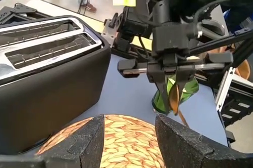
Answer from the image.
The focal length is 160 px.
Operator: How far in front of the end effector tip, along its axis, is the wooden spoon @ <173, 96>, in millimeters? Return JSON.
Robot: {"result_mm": 159}
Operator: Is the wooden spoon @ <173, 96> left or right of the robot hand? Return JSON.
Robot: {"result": "right"}
